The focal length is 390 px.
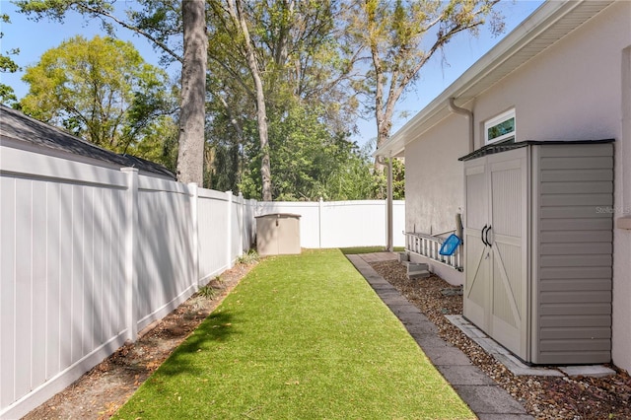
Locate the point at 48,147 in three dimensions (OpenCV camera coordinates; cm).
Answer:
(-508, -119, 739)

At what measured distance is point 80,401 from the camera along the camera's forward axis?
2656mm

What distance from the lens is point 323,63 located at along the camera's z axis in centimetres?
1864

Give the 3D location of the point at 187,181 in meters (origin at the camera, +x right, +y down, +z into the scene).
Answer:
(-2.35, -0.52, 7.14)

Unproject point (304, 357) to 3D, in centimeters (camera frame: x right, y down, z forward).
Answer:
(-10, 135, 354)

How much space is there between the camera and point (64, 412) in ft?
8.18

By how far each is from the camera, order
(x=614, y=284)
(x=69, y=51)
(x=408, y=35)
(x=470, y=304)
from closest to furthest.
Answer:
(x=614, y=284)
(x=470, y=304)
(x=408, y=35)
(x=69, y=51)

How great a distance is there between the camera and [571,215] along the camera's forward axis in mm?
3178

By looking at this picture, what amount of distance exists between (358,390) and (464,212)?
264 cm

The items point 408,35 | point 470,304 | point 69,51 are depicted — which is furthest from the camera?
point 69,51

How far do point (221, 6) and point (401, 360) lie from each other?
15.7m

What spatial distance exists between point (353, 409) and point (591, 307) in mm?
2144

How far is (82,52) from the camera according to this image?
72.7ft

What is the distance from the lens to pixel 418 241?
8.29m

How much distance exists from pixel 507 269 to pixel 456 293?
8.35 ft

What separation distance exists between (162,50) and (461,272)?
16.1 m

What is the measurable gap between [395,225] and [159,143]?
19268 millimetres

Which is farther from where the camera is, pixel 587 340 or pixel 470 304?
pixel 470 304

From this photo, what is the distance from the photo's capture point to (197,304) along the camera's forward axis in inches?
214

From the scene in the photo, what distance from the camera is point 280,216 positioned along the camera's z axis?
11.8 metres

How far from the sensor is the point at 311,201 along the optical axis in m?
14.9

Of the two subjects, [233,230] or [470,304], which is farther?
[233,230]

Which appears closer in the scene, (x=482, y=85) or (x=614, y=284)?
(x=614, y=284)
